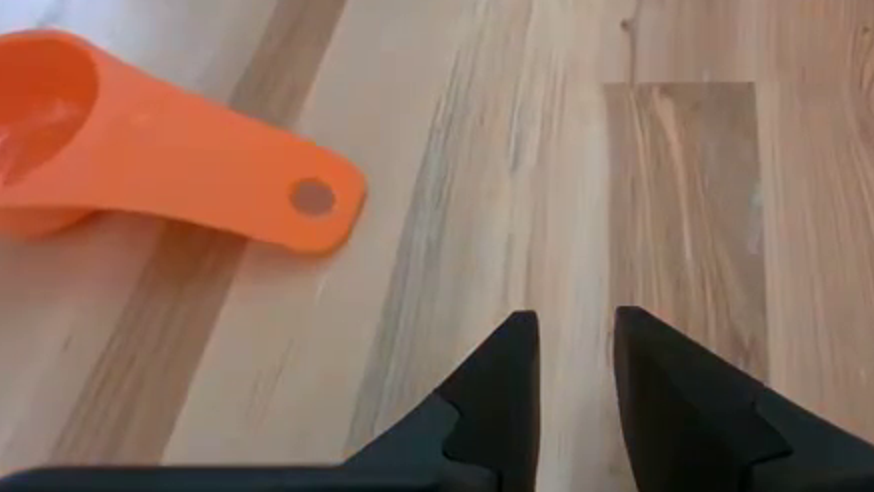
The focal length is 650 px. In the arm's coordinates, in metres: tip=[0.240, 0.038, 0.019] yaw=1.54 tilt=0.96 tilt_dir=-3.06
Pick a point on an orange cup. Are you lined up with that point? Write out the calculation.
Orange cup: at (35, 137)
Going straight down, the gripper lands at: (589, 402)
Error right in the picture ~ -0.163 m
Error up in the picture ~ 0.088 m
Picture right, in the arm's axes = (cos(yaw), sin(yaw)) = (cos(1.54), sin(1.54)) = (0.031, 1.000)
Picture up, in the arm's axes = (-sin(yaw), cos(yaw)) = (-1.000, 0.031)
Move = error right * picture right + error up * picture up = -0.163 * (0.031, 1.000) + 0.088 * (-1.000, 0.031) = (-0.093, -0.160) m
New position = tip + move = (0.240, 0.038) + (-0.093, -0.160) = (0.147, -0.122) m
Length of the move = sqrt((-0.093)**2 + (-0.160)**2) = 0.185 m
Lined up (within 0.02 m)? 0.185 >= 0.02, so no
